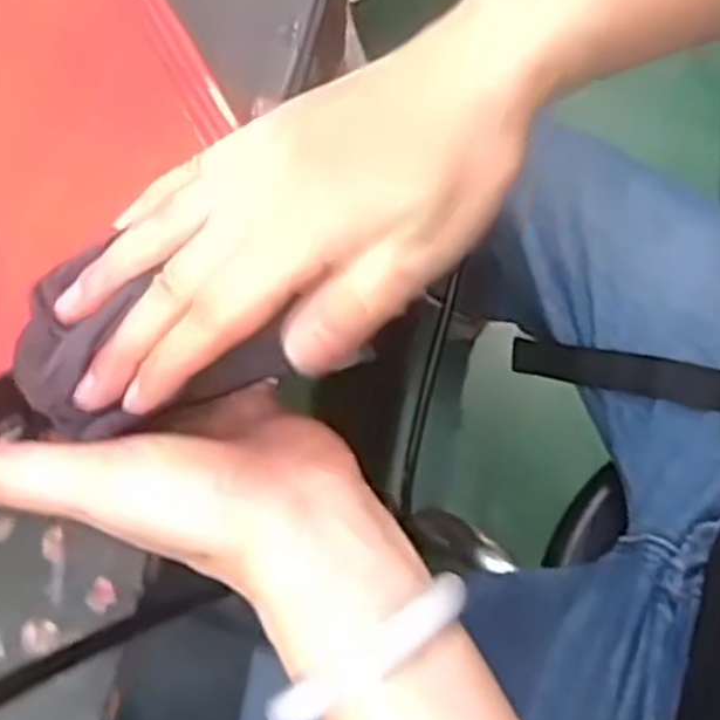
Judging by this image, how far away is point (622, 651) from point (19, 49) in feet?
1.33

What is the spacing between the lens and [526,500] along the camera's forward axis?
1.11 m

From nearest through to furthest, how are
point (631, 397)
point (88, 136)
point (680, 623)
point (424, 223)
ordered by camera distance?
point (424, 223), point (88, 136), point (680, 623), point (631, 397)

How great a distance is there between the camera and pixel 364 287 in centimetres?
27.5

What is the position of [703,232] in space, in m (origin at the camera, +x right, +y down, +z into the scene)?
(0.218, -0.083, 0.600)

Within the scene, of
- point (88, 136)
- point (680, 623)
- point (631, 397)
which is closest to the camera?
point (88, 136)

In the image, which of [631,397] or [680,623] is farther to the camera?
[631,397]

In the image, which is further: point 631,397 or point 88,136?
point 631,397

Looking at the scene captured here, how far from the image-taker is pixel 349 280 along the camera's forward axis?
0.903 ft

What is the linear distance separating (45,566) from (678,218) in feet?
1.44

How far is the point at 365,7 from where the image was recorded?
4.256 ft

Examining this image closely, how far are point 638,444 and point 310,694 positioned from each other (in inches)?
13.06

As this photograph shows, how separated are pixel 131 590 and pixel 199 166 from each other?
161mm

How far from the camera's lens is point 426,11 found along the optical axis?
1304 mm

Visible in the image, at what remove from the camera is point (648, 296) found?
1.940 feet

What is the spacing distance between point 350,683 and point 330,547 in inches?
1.53

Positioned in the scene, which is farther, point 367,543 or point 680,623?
point 680,623

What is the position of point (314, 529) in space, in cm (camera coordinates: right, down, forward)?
(-1.5, 5.1, 30.1)

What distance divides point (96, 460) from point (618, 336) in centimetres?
39.8

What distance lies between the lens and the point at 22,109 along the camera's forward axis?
350 mm

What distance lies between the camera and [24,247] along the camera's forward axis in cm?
33.0

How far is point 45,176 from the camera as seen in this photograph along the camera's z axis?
0.34m

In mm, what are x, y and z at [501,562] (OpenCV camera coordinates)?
(143, 200, 1004)
